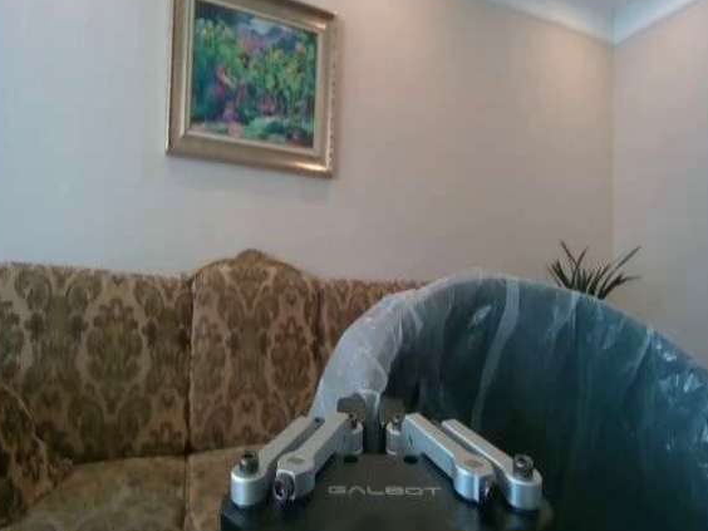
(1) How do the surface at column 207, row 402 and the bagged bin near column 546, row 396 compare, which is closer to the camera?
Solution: bagged bin near column 546, row 396
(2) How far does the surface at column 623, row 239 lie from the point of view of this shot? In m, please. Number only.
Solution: 2.915
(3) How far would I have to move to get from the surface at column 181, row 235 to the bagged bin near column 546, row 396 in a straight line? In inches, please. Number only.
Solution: 71.5
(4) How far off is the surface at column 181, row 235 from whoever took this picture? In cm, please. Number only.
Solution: 183.5
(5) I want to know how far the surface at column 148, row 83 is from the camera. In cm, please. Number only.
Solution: 180.4
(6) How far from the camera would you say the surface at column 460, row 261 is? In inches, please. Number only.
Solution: 89.8
